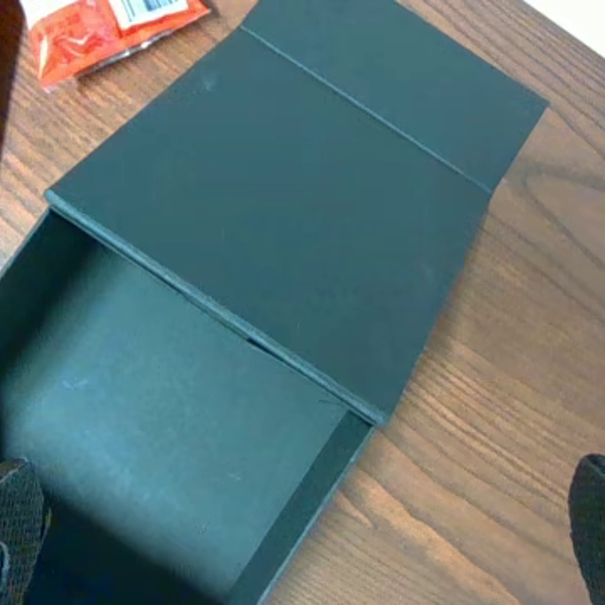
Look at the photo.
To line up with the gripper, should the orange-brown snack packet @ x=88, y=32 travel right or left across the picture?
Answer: right
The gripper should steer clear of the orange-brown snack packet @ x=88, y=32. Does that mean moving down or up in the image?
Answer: down
